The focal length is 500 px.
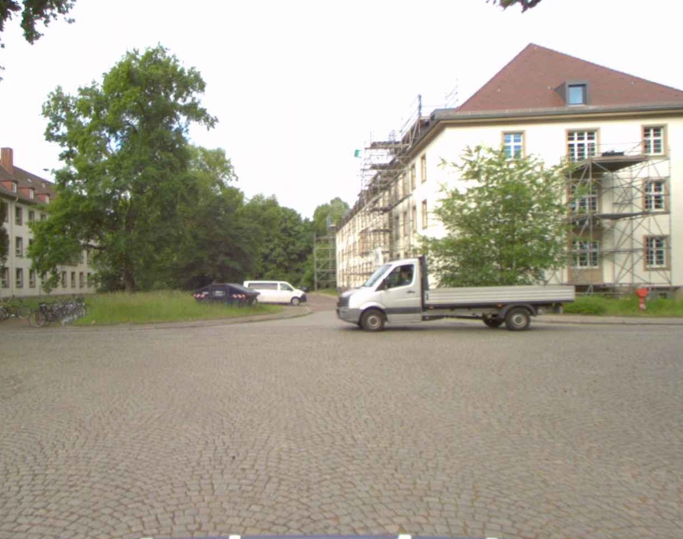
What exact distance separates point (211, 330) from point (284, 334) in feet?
9.87

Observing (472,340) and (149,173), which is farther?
(149,173)

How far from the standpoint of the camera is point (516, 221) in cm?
2997

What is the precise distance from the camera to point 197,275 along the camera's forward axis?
58843 mm

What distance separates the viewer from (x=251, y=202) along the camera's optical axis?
231 ft

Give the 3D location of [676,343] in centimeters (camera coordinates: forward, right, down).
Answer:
(1514, 828, 196)

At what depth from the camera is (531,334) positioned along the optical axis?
57.0ft

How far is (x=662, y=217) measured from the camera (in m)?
36.5

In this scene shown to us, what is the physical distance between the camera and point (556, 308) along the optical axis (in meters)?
17.2

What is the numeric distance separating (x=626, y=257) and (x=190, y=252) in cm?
3868

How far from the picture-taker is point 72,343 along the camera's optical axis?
1397cm

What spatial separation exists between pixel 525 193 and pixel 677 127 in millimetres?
15444

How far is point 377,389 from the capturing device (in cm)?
830

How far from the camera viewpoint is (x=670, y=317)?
76.0ft

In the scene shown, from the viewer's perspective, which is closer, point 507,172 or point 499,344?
point 499,344

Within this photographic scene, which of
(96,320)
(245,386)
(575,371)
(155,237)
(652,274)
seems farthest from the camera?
(155,237)

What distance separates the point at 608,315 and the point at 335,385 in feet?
61.0

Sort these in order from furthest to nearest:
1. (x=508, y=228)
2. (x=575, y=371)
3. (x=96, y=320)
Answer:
1. (x=508, y=228)
2. (x=96, y=320)
3. (x=575, y=371)

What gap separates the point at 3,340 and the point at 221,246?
40.9m

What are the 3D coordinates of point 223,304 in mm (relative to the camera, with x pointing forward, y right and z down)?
(25723, -6423, 1843)

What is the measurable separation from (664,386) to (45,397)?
990 centimetres

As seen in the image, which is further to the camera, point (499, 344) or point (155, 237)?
point (155, 237)

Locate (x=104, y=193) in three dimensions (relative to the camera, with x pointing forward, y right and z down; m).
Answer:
(35.01, -17.98, -5.73)
